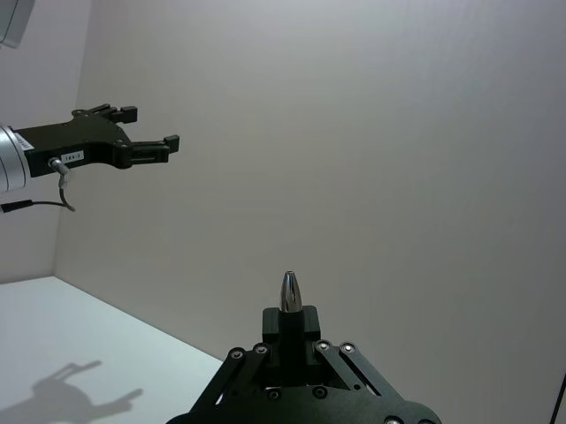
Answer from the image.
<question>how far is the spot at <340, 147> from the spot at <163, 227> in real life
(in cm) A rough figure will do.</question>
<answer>40</answer>
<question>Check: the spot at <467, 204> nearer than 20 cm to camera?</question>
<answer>No</answer>
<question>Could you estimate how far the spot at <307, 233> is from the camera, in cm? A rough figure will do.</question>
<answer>56</answer>
